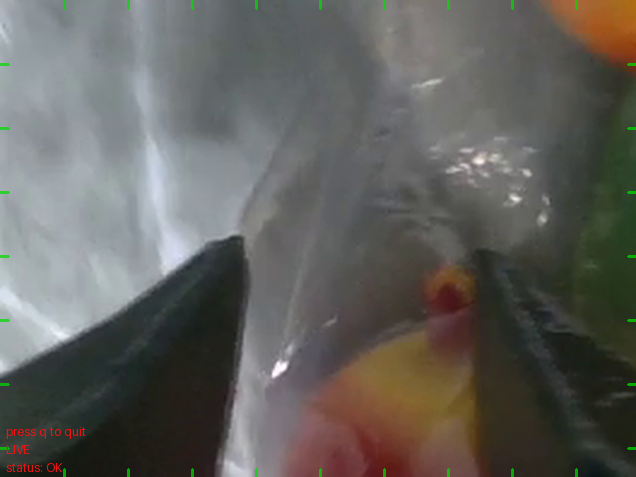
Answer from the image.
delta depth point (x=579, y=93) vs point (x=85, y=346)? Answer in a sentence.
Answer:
The difference in camera distance, point (x=579, y=93) minus point (x=85, y=346), is 5.9 cm.
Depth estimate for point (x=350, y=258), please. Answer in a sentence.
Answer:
Relative to the camera, point (x=350, y=258) sits at a depth of 17.8 cm.
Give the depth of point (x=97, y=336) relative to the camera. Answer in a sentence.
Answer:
Point (x=97, y=336) has a depth from the camera of 10.7 cm.
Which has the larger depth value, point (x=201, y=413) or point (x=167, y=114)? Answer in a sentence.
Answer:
When point (x=201, y=413) and point (x=167, y=114) are compared by camera distance, the farther is point (x=167, y=114).
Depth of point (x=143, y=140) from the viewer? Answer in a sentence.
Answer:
The scene depth at point (x=143, y=140) is 17.2 cm.
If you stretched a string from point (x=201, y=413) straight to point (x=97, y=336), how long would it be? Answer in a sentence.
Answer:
The Euclidean distance from point (x=201, y=413) to point (x=97, y=336) measures 1.5 cm.
